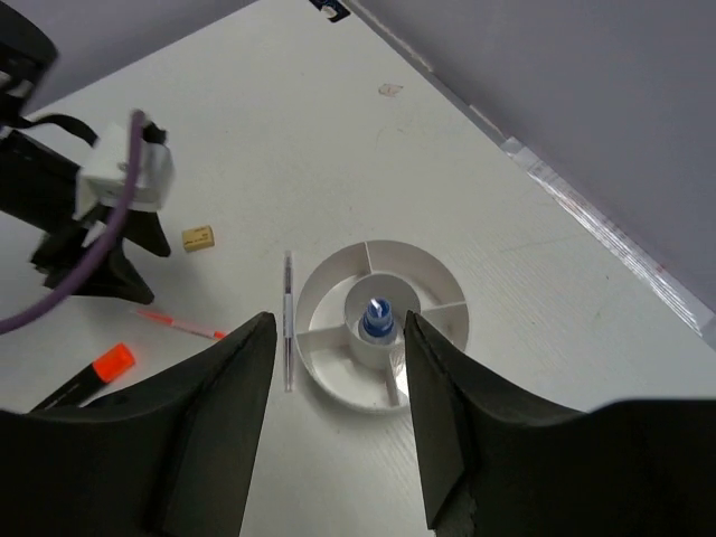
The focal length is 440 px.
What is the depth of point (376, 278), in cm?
35.8
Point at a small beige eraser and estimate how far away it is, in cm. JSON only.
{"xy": [199, 237], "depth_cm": 49.5}
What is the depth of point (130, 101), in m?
0.59
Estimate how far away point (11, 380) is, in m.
0.45
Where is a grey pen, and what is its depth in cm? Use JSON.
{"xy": [289, 257], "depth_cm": 49.5}
